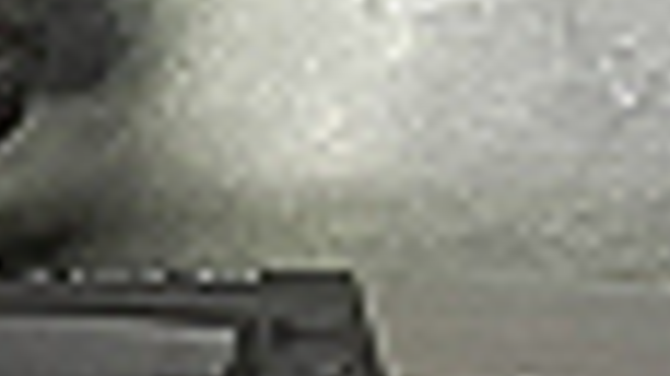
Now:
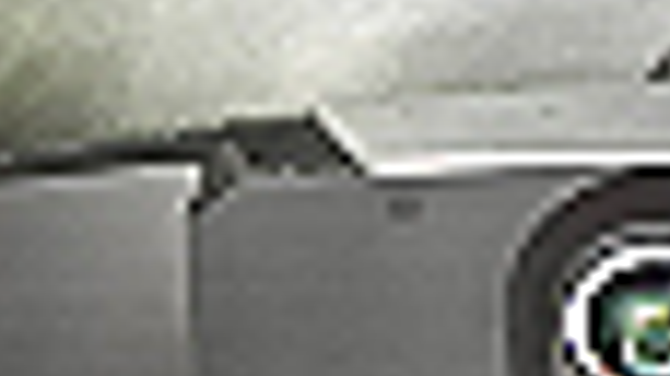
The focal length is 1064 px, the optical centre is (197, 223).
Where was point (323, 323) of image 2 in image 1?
out of view
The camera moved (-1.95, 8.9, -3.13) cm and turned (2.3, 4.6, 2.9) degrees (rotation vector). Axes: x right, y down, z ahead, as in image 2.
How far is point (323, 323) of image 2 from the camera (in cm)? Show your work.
Match in image 1: out of view, so can't triangulate
Depth ≈ 39.0 cm
